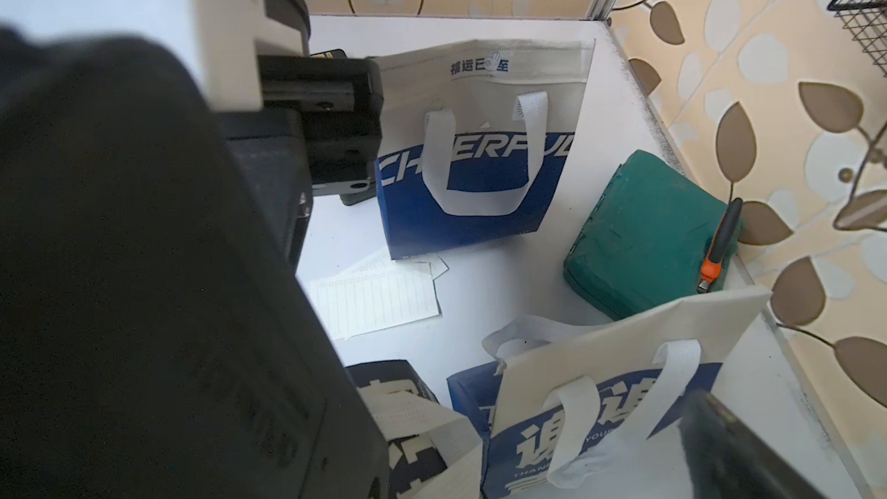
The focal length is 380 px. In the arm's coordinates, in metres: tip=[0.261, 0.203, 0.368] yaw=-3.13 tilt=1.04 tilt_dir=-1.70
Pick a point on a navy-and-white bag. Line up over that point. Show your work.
Navy-and-white bag: at (479, 97)
Spot straight below the gripper: (409, 452)
Error right in the image: about 0.020 m
Error up in the image: about 0.240 m
Image right, in the arm's axes = (cos(yaw), sin(yaw)) = (cos(-3.13), sin(-3.13)) = (-1.000, -0.012)
Image up, in the arm's axes = (-sin(yaw), cos(yaw)) = (0.012, -1.000)
Move = error right * image right + error up * image up = 0.020 * (-1.000, -0.012) + 0.240 * (0.012, -1.000) = (-0.017, -0.240) m
Target = tip + move = (0.261, 0.203) + (-0.017, -0.240) = (0.244, -0.037) m
Distance to move = sqrt((-0.017)^2 + (-0.240)^2) = 0.241 m
Lined up already (within 0.02 m)? 0.241 >= 0.02, so no
